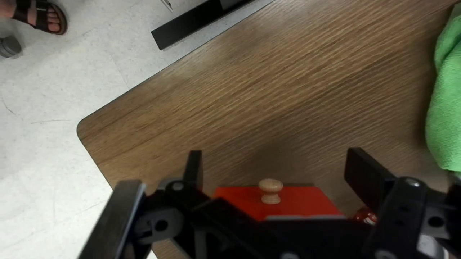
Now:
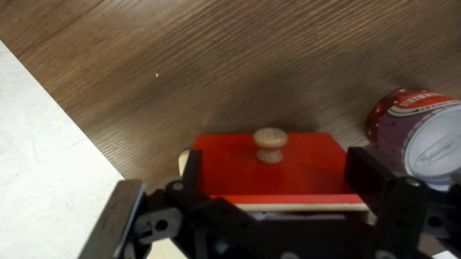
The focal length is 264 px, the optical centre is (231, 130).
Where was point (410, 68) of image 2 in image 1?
hidden
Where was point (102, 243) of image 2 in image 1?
on the gripper
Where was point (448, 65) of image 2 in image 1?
hidden
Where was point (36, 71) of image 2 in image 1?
[109, 174]
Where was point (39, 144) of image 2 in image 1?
[59, 204]
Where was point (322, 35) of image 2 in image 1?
[312, 161]
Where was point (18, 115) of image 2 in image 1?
[46, 176]
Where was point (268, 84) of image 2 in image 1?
hidden
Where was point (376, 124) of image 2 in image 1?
hidden
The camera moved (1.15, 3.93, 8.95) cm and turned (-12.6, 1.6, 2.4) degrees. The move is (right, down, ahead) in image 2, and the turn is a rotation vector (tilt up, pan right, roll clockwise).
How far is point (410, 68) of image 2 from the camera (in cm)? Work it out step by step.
Same point in image 1: hidden, so can't triangulate
Estimated depth ≈ 21.2 cm
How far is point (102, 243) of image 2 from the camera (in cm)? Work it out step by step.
Same point in image 1: it moves with the camera, so can't triangulate
Estimated depth ≈ 8.2 cm
